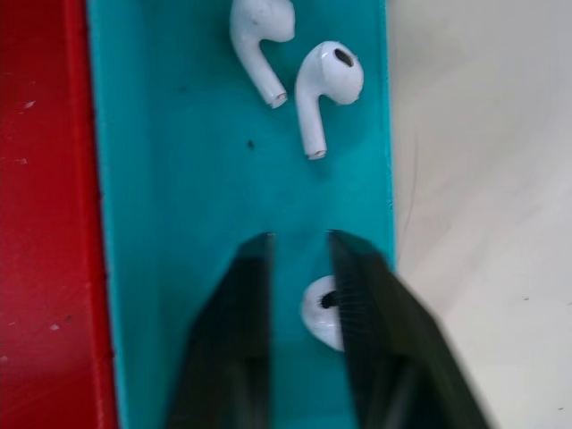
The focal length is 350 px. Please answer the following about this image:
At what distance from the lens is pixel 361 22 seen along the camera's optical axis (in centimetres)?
11.7

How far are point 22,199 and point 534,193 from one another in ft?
0.578

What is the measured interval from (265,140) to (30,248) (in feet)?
0.264

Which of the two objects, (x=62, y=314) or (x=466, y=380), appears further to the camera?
(x=62, y=314)

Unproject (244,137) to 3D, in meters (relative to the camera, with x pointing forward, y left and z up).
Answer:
(0.114, 0.012, 0.025)

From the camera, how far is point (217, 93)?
112mm

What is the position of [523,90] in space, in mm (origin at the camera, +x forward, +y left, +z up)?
(130, -89, 46)

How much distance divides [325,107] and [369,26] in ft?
0.102

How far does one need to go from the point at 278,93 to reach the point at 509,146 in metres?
0.089

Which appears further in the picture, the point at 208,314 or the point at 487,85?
the point at 487,85

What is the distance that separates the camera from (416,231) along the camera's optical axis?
0.423ft

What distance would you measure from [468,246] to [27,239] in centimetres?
15.0

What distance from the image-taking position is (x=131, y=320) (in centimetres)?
8.2

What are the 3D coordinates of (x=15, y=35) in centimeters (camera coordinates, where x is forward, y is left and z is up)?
(10.6, 8.1, 5.4)

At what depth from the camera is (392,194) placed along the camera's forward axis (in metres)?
0.124

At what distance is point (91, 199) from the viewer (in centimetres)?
7.7

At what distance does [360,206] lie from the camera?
0.122 m

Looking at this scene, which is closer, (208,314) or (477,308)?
(208,314)

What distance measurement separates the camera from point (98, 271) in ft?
0.255

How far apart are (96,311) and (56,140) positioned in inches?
2.26

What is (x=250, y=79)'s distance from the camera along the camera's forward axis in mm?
112
